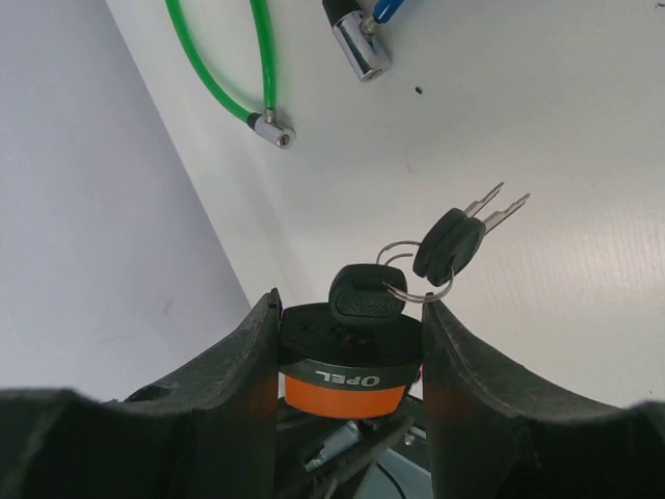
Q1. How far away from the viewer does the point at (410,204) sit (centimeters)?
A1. 35.4 cm from the camera.

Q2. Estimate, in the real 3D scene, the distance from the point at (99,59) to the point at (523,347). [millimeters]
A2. Approximately 768 mm.

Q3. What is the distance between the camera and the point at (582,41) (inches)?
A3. 8.0 in from the camera.

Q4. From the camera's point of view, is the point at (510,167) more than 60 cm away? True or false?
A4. false

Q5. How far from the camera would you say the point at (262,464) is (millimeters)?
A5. That's 95 mm.

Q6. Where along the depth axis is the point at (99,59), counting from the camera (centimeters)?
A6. Looks like 74.6 cm.

